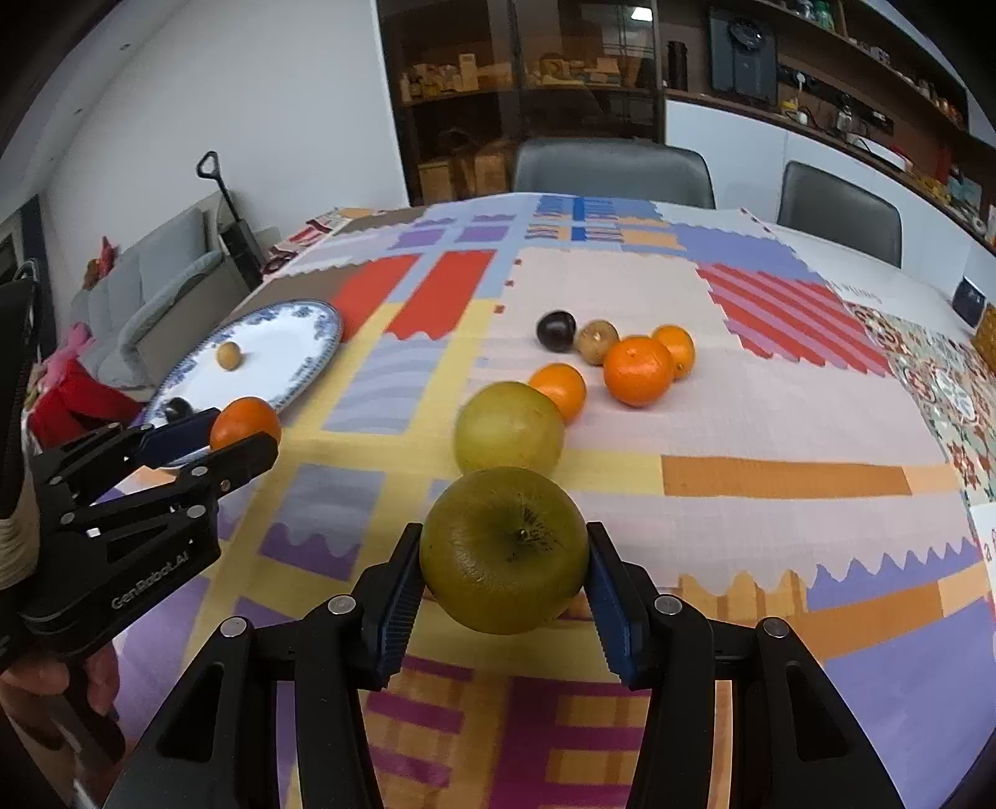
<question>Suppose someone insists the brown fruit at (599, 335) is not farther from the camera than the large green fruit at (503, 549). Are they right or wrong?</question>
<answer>wrong</answer>
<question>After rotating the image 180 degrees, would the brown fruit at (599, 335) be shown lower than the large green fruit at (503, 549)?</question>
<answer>yes</answer>
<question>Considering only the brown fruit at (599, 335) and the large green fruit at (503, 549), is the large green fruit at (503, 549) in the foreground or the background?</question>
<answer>the foreground</answer>
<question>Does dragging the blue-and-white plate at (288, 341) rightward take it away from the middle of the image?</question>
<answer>no</answer>
